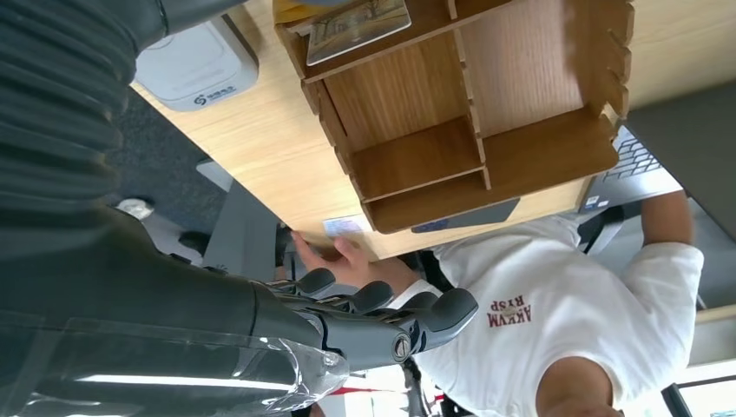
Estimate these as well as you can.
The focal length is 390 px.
By my estimate, the spot at pixel (x=575, y=65) is 30.5 centimeters from the camera.
The range from the camera to the spot at pixel (x=485, y=38) is 28.8 centimeters.
The scene depth at the spot at pixel (x=578, y=61) is 30.3 centimeters.
The spot at pixel (x=485, y=38) lies at a distance from the spot at pixel (x=575, y=65) of about 7.9 centimeters.
